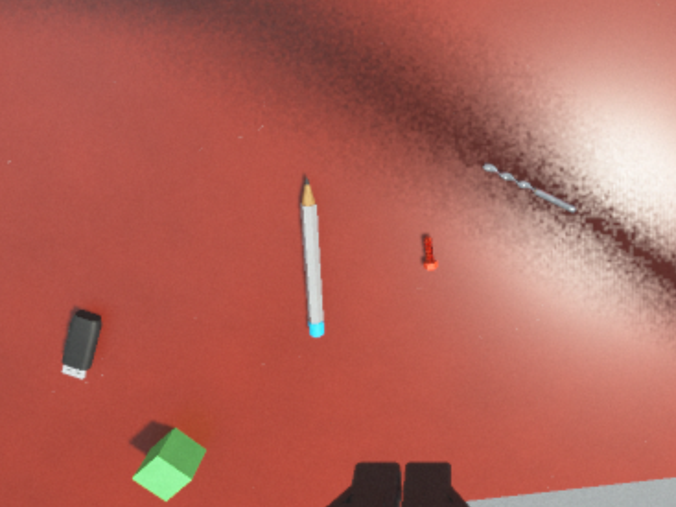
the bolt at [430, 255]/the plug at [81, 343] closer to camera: the bolt
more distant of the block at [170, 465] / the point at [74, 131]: the block at [170, 465]
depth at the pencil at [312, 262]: 14 in
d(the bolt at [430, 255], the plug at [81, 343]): 9 in
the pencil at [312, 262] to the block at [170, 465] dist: 7 in
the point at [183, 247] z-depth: 15 in
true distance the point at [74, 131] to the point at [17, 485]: 11 in
